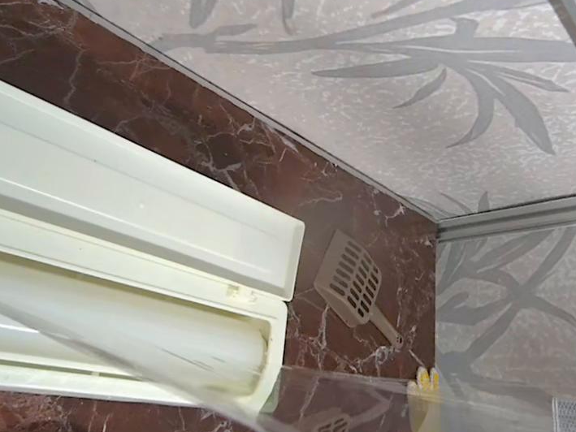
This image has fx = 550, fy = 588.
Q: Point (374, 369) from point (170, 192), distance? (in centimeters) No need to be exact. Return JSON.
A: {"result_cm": 42}
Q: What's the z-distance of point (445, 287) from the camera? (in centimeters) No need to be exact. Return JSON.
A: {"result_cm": 97}
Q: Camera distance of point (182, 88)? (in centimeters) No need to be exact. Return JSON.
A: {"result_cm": 58}
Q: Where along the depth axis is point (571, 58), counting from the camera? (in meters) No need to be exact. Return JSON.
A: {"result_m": 0.52}
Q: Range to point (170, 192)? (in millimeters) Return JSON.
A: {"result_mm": 460}
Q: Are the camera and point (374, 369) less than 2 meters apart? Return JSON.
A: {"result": true}
